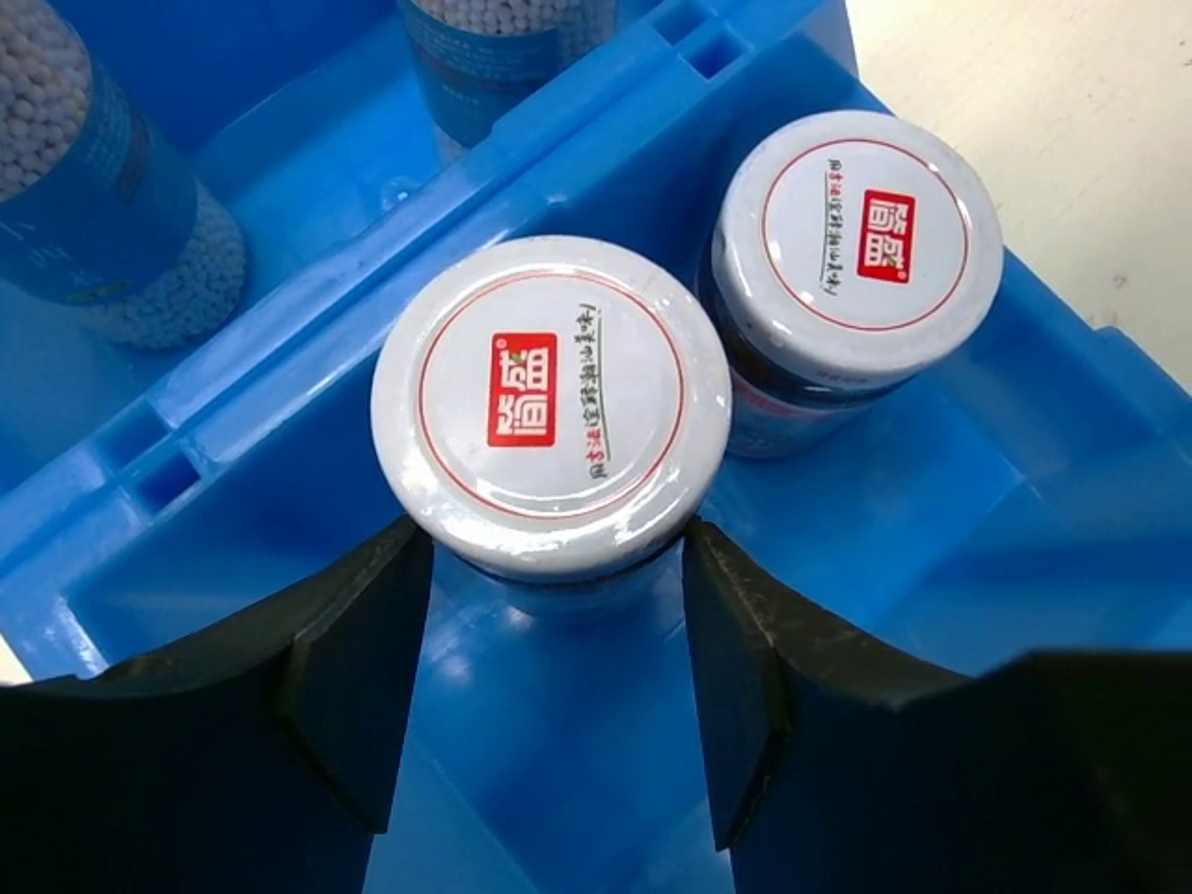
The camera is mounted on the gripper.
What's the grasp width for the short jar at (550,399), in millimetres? Approx. 55 mm
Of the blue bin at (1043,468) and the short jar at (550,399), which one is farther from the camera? The blue bin
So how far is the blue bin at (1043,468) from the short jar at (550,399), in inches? Approx. 8.1 in
